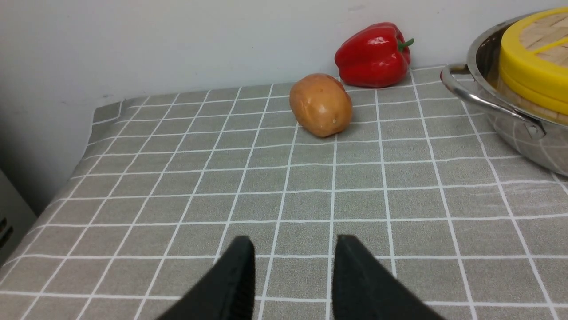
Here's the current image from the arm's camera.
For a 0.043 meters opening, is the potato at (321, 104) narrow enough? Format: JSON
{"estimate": false}
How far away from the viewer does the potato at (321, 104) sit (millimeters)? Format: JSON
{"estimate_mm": 410}
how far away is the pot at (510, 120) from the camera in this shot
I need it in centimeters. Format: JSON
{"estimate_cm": 32.8}
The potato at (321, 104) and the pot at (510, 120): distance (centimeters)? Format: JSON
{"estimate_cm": 17.0}
